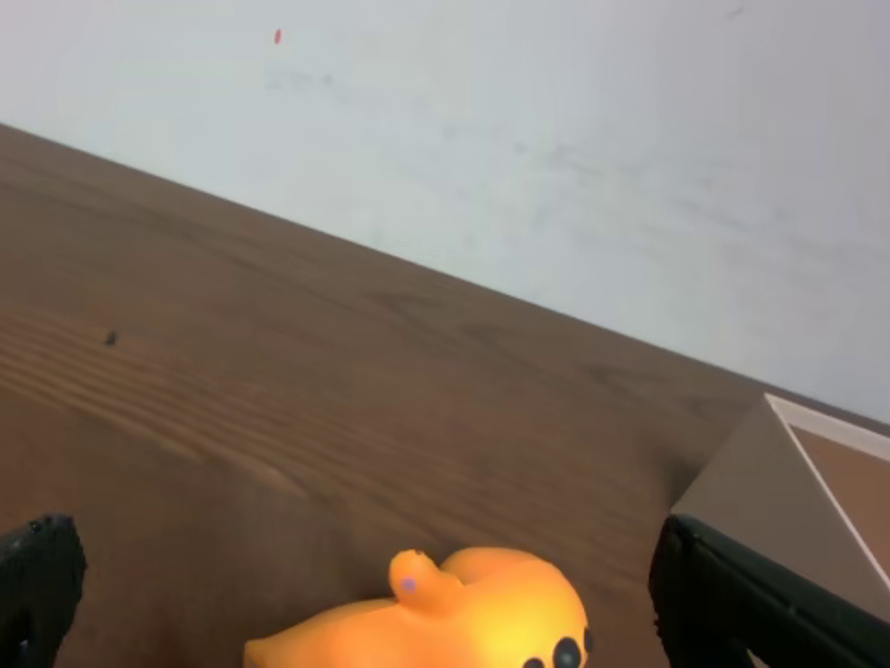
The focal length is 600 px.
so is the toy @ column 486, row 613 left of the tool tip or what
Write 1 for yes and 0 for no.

0

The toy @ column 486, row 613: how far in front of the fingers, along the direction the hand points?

7.6 centimeters

